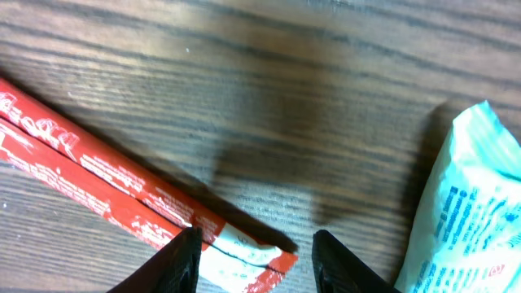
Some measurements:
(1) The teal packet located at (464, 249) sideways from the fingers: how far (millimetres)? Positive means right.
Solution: +60
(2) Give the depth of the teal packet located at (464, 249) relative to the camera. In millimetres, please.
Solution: 75
